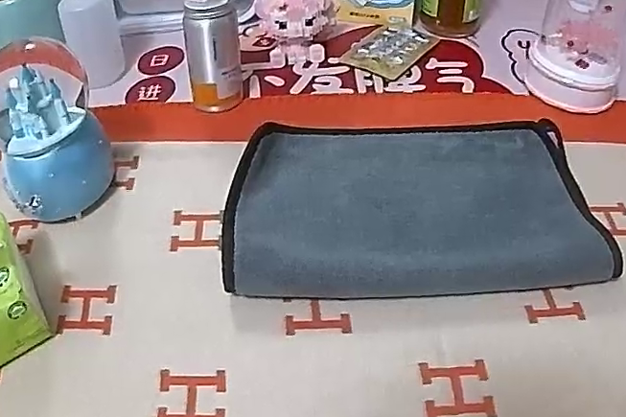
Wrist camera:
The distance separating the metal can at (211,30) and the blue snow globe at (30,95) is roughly 179 millimetres.
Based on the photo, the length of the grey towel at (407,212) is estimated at 296 millimetres.
